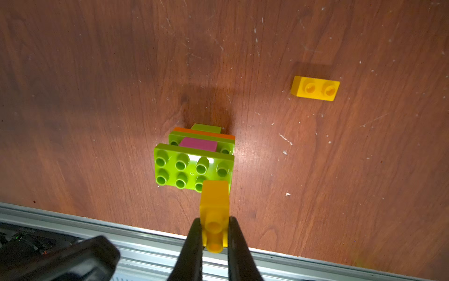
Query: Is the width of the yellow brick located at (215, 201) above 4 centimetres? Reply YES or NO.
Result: NO.
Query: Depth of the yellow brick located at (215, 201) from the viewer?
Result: About 8.5 centimetres from the camera.
